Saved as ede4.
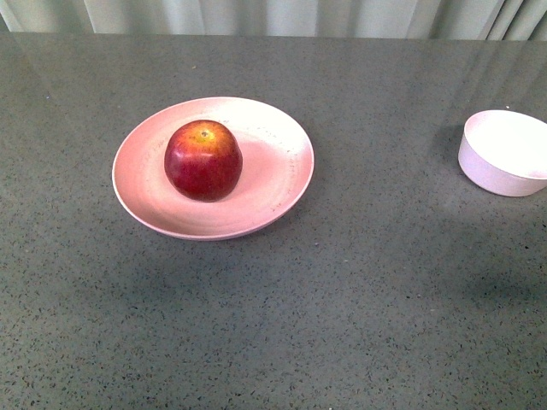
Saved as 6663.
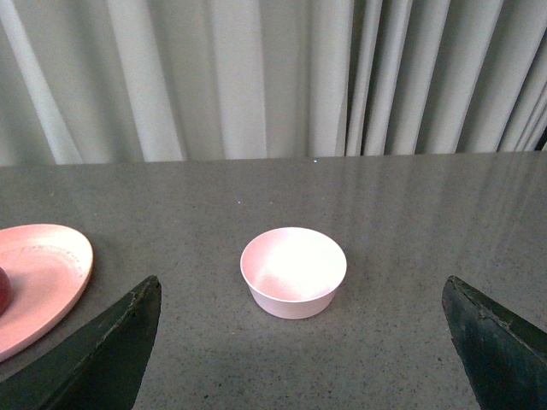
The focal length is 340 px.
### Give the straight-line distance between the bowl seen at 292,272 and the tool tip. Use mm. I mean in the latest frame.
335

